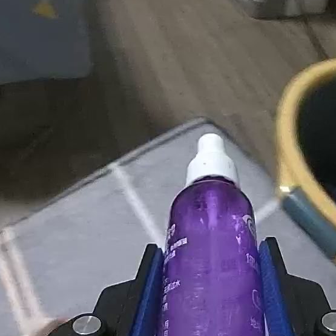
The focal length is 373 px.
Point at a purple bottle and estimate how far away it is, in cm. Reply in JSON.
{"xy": [211, 308], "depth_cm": 9.0}
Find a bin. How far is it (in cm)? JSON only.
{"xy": [335, 247], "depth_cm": 27.1}
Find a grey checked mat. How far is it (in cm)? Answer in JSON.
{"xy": [69, 247], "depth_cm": 28.5}
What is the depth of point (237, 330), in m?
0.086
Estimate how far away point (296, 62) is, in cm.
82.2
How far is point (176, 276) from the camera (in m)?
0.101
